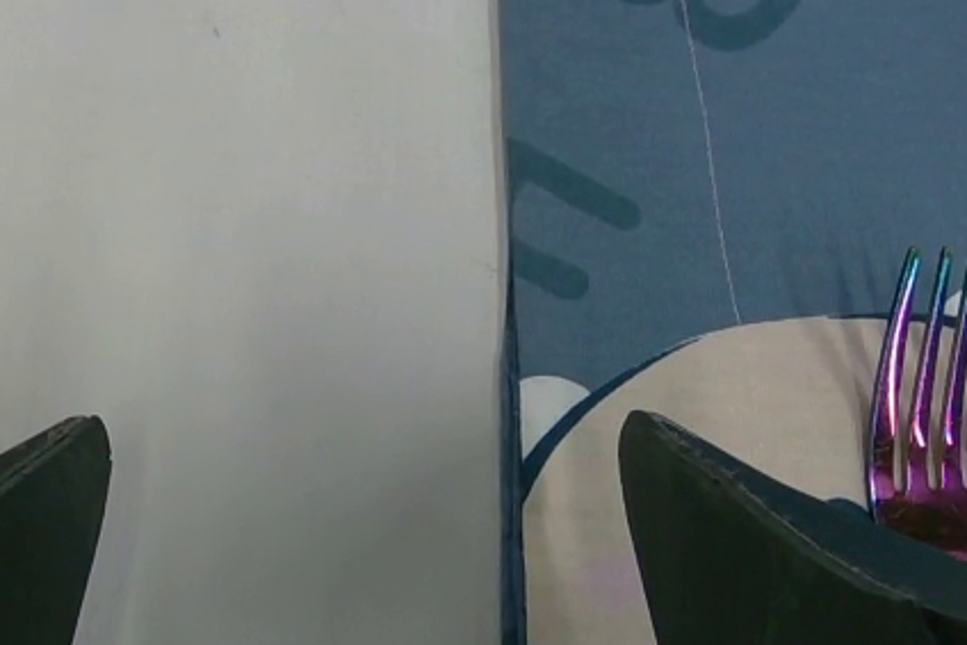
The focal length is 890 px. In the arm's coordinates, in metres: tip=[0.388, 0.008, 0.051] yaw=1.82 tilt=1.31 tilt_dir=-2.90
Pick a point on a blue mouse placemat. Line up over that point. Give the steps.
Blue mouse placemat: pixel (785, 39)
Going straight down, the gripper lands at: (360, 491)
Error right in the picture: about 0.106 m
Error up in the picture: about 0.112 m
Picture right, in the arm's axes = (cos(yaw), sin(yaw)) = (cos(1.82), sin(1.82)) = (-0.247, 0.969)
Picture up, in the arm's axes = (-sin(yaw), cos(yaw)) = (-0.969, -0.247)
Move = error right * picture right + error up * picture up = 0.106 * (-0.247, 0.969) + 0.112 * (-0.969, -0.247) = (-0.135, 0.075) m
Goal = tip + move = (0.388, 0.008) + (-0.135, 0.075) = (0.253, 0.083) m
Distance to move = sqrt((-0.135)^2 + 0.075^2) = 0.154 m
Lined up already (within 0.02 m)? 0.154 >= 0.02, so no
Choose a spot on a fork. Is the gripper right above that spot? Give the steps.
Fork: pixel (931, 482)
Going straight down, the gripper lands at: (360, 491)
Error right in the picture: about 0.115 m
Error up in the picture: about 0.001 m
Picture right, in the arm's axes = (cos(yaw), sin(yaw)) = (cos(1.82), sin(1.82)) = (-0.247, 0.969)
Picture up, in the arm's axes = (-sin(yaw), cos(yaw)) = (-0.969, -0.247)
Move = error right * picture right + error up * picture up = 0.115 * (-0.247, 0.969) + 0.001 * (-0.969, -0.247) = (-0.029, 0.111) m
Goal = tip + move = (0.388, 0.008) + (-0.029, 0.111) = (0.359, 0.119) m
Distance to move = sqrt((-0.029)^2 + 0.111^2) = 0.115 m
Lined up (within 0.02 m)? 0.115 >= 0.02, so no
